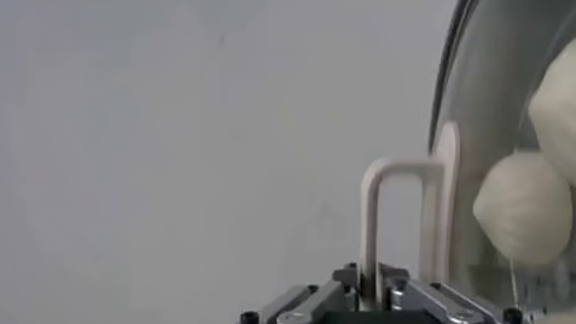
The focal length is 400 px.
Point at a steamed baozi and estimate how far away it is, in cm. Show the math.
Pixel: (522, 206)
Edges: (490, 170), (562, 249)
Apparent size = sqrt((562 - 490)^2 + (249 - 170)^2) = 107 px
Real size ≈ 6.8 cm
Distance = focal length * real size / apparent size = 400 * 6.8 / 107 = 25.4 cm
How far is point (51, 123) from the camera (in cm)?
53.1
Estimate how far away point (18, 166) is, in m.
0.542
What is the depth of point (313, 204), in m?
0.546
